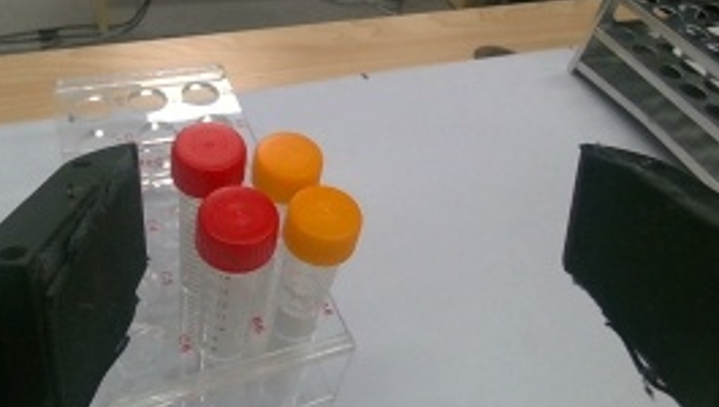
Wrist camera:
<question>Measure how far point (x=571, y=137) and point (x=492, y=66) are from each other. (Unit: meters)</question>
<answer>Somewhere around 0.085 m.</answer>
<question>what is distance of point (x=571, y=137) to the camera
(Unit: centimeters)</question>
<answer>Estimated at 42.1 cm.</answer>
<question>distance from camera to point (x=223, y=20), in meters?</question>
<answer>1.661 m from the camera.</answer>
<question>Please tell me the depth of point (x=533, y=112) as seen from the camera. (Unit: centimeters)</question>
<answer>Roughly 43.1 cm from the viewpoint.</answer>
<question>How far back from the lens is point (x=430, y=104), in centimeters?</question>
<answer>Looks like 41.3 cm.</answer>
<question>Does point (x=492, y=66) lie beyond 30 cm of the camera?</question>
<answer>yes</answer>
